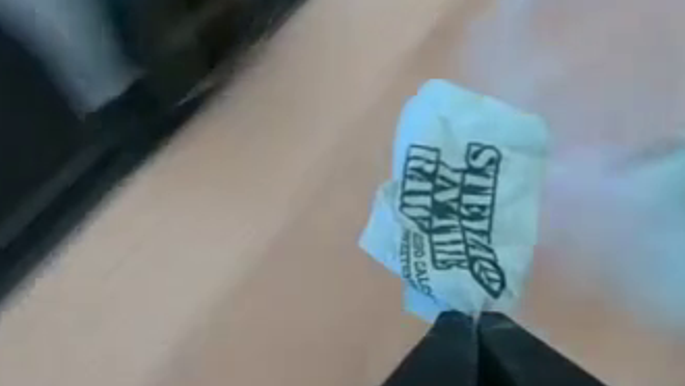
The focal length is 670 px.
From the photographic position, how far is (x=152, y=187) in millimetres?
196

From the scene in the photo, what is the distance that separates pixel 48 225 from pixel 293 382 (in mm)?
80

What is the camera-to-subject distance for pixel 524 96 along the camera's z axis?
224 millimetres

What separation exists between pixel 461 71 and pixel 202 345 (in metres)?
0.12

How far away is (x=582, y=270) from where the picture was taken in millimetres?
183

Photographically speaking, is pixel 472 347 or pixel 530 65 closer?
pixel 472 347

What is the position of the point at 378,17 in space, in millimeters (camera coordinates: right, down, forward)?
(14, -63, 244)

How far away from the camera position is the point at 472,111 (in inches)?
4.69

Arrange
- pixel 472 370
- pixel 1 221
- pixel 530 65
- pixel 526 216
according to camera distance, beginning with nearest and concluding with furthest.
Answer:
pixel 472 370 → pixel 526 216 → pixel 1 221 → pixel 530 65

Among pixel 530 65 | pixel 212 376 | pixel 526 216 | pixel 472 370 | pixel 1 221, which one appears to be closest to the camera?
pixel 472 370

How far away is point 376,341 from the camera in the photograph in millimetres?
170

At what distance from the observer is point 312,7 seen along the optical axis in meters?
0.25

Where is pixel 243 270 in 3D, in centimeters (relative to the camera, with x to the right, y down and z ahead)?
(-2.6, 2.1, 18.1)

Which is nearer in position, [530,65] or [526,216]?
[526,216]

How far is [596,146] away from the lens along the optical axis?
21.2 cm

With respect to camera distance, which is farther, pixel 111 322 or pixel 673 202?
pixel 673 202

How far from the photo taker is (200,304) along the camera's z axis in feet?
0.57

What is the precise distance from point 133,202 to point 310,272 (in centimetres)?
5.4

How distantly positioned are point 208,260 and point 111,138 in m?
0.05

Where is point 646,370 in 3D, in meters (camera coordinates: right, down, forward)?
(0.080, 0.046, 0.167)

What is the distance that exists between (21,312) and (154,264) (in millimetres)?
33

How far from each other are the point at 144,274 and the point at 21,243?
34 mm

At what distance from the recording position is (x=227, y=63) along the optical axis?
221 mm
